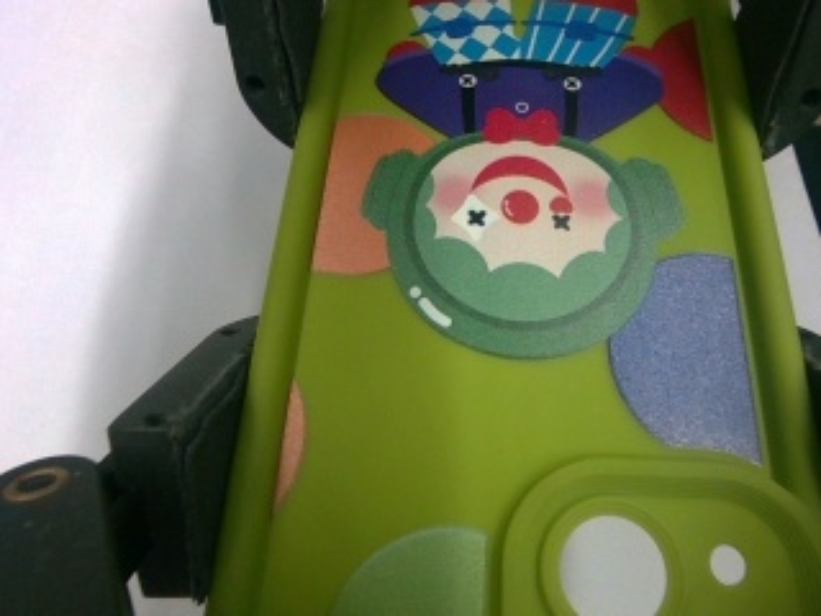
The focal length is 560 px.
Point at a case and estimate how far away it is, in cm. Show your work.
Position in the image: (516, 383)
Endpoints: (262, 308), (791, 308)
Apparent span = 791 - 262 = 529 px
Real span ≈ 6.9 cm
Distance = focal length · real span / apparent span = 560 · 6.9 / 529 = 7.3 cm
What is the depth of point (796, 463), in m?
0.066
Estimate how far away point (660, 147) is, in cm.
8.4
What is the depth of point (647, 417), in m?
0.069
